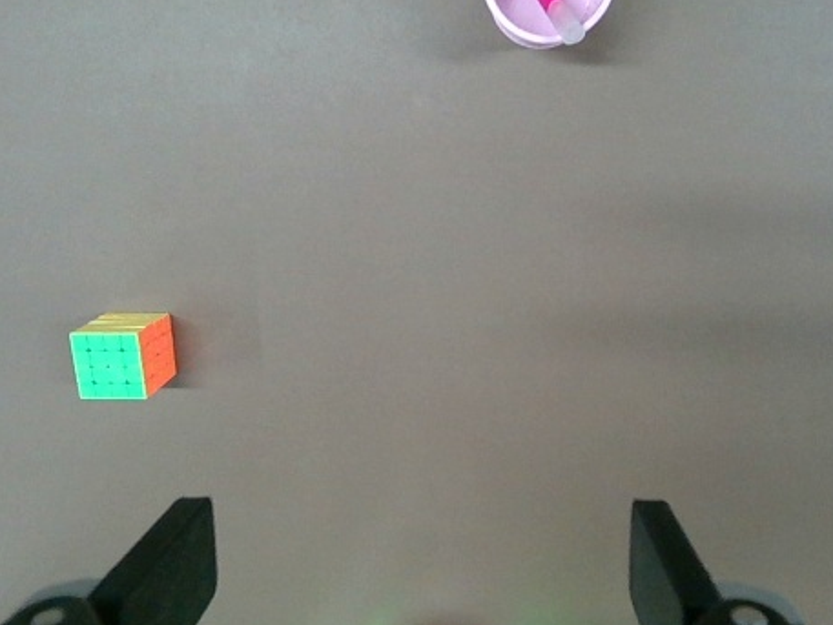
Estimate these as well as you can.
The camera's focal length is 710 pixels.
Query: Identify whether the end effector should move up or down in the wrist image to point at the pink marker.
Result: Up
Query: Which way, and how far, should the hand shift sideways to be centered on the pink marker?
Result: 70 mm right
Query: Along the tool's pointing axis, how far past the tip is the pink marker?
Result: ~326 mm
